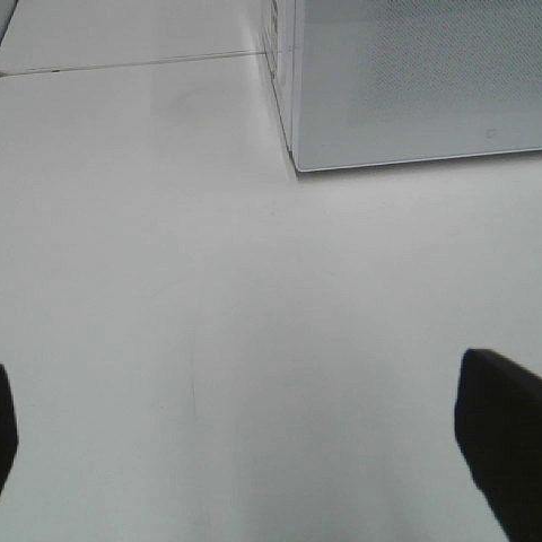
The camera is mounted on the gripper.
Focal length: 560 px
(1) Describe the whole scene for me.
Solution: The camera looks down on a smooth, pale surface with a thin seam running across it near the top. A grey, box-like object with a fine dotted pattern on its front stands at the upper right. Dark gripper fingers show at the left and right edges.
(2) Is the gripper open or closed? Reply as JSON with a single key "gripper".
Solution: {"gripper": "open"}
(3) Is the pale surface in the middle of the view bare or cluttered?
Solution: Bare
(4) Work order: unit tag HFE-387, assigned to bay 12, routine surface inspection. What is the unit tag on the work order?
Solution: The unit tag is HFE-387.
(5) What's the fingertip-to-target distance if the target is the spot located at <435, 79>, in metres? Leave out the unit.
Solution: 0.425
